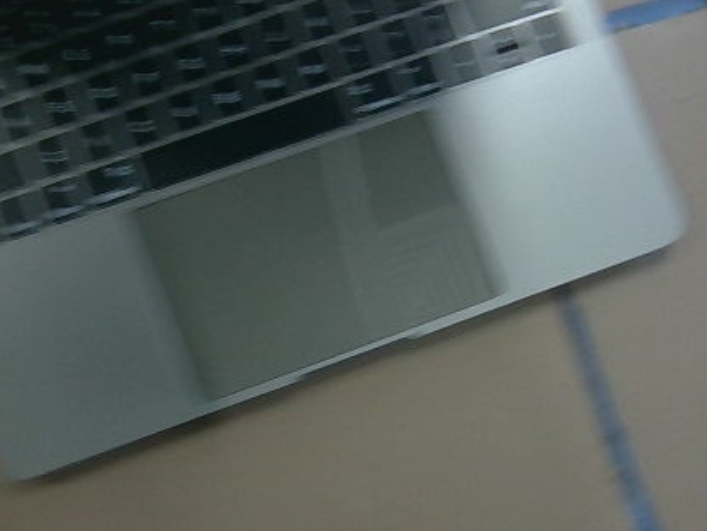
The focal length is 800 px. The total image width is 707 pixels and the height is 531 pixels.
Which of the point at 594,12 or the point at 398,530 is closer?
the point at 398,530

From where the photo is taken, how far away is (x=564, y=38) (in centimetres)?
34.7

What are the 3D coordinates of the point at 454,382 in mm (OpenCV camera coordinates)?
(43, 50, 333)

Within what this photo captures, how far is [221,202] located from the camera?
0.34 meters

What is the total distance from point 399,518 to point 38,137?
21.8cm

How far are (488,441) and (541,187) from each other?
0.11 m

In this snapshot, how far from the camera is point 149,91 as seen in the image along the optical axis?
339 millimetres

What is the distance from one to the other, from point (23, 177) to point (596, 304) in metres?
0.25

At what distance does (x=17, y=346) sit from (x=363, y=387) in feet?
0.47

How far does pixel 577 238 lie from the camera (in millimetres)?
338

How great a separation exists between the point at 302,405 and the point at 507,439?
3.45 inches

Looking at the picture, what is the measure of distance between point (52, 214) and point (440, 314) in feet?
0.55

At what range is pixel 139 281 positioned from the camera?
0.33 metres

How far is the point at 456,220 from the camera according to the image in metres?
0.34

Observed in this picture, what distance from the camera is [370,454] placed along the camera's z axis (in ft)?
1.08

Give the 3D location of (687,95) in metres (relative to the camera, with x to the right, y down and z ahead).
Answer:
(0.147, -0.075, 0.350)

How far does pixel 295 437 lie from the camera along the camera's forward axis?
1.080 ft

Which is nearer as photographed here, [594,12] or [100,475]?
[100,475]

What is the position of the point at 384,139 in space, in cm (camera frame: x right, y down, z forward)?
(1.3, -5.3, 34.0)

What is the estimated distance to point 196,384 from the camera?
0.33 metres
